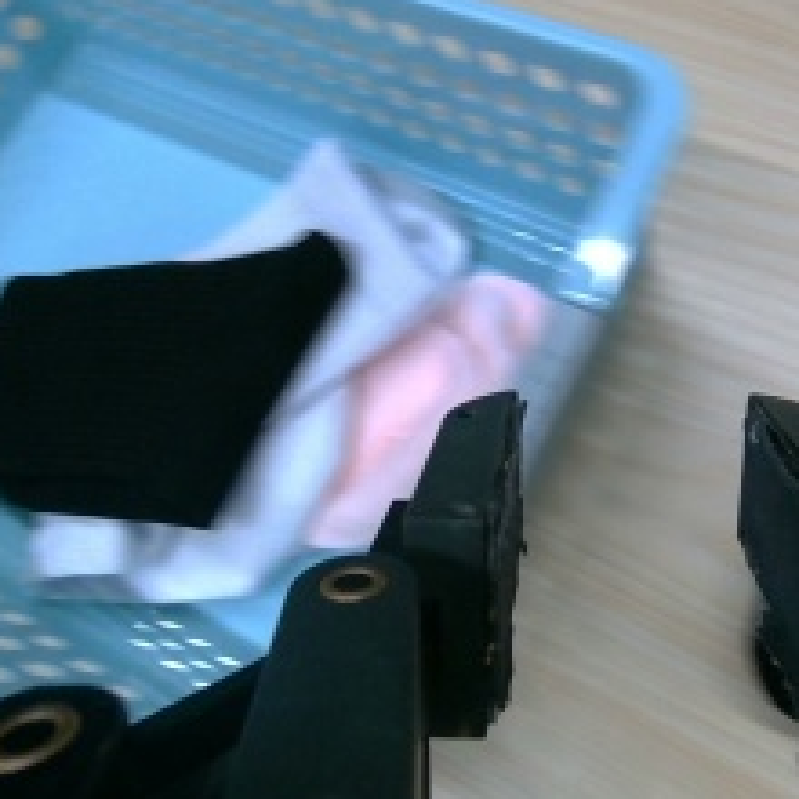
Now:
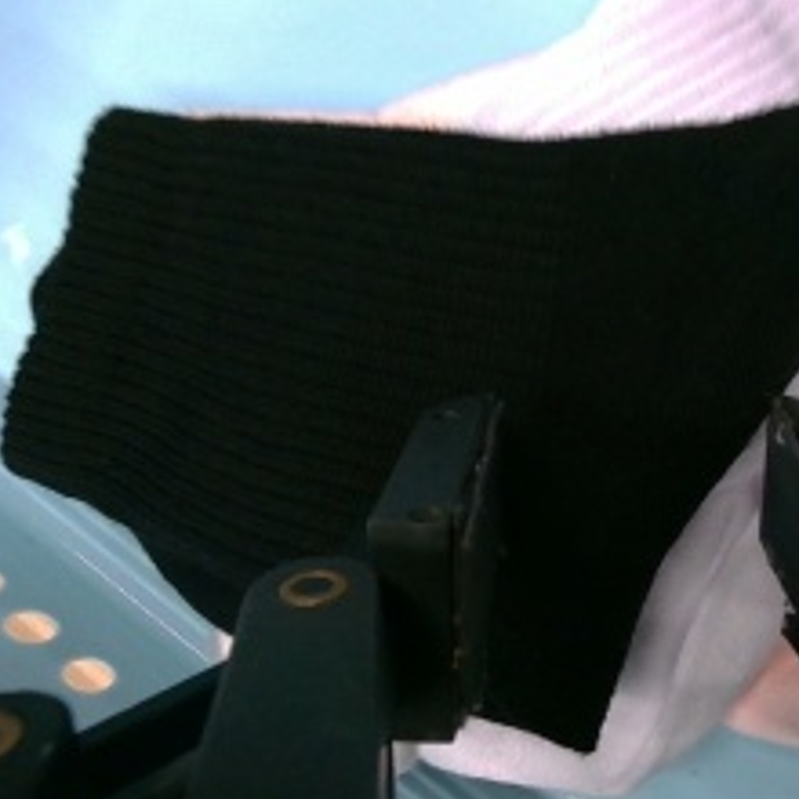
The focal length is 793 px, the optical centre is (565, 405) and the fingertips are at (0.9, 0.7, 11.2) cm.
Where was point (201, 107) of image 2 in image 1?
[60, 270]
